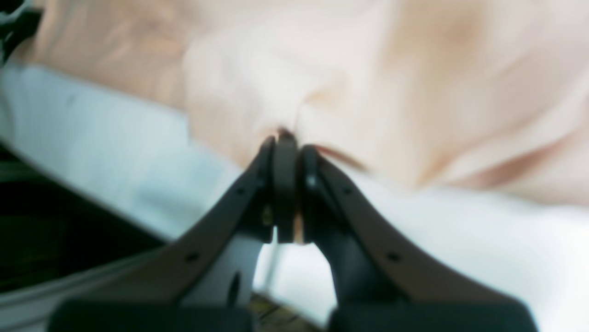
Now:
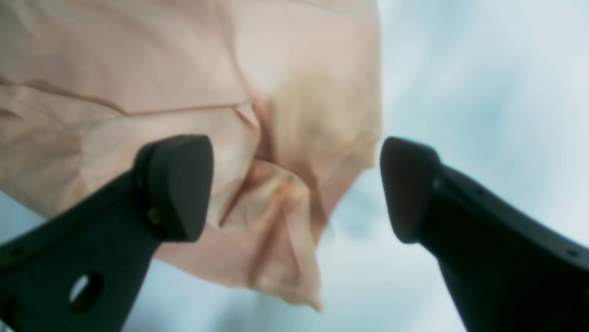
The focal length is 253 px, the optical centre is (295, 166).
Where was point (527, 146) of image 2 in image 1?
out of view
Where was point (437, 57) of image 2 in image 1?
out of view
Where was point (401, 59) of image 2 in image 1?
out of view
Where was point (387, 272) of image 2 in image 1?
out of view
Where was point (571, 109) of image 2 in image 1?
out of view
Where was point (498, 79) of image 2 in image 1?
out of view
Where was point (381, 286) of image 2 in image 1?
out of view
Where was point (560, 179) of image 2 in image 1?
out of view
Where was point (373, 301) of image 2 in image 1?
out of view
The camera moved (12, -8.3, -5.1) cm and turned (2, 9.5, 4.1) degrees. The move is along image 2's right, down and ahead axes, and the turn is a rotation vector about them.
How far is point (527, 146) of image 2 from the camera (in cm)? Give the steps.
In image 1: out of view, so can't triangulate
Depth ≈ 19.0 cm
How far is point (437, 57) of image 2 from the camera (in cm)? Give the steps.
In image 1: out of view, so can't triangulate
Depth ≈ 20.2 cm
